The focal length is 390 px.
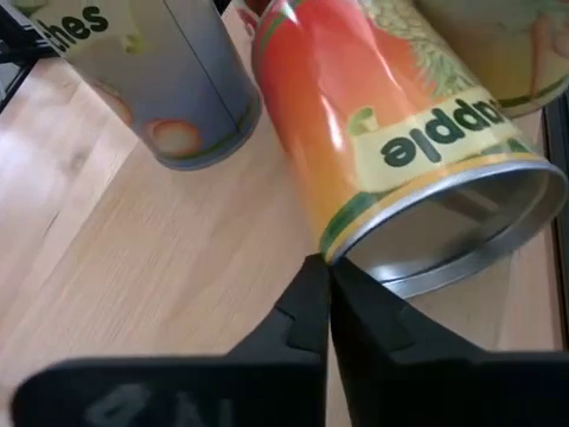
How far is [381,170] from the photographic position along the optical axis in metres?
0.10

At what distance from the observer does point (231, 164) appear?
0.625ft

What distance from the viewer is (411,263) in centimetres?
14.1

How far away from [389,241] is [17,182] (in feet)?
1.72

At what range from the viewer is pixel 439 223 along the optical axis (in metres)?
0.13

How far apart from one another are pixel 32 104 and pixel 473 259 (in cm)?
65.1

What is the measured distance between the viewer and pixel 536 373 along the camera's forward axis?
0.112ft

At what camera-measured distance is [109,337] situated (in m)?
0.16

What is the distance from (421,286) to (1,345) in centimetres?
40.7

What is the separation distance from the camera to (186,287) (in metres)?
0.16

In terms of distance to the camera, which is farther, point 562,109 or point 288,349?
point 562,109

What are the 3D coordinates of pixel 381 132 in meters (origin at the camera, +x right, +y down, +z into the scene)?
(0.025, -0.021, 0.100)

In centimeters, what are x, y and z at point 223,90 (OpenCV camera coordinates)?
(-2.7, -5.5, 17.2)

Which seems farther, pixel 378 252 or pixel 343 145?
pixel 378 252

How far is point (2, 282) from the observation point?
412 mm

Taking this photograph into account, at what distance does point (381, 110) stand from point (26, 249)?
45.3cm

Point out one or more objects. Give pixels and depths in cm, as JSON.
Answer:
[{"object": "tipped can", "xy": [411, 141], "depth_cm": 9.5}]

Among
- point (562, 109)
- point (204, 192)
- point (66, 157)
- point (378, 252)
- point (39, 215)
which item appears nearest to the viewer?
point (378, 252)
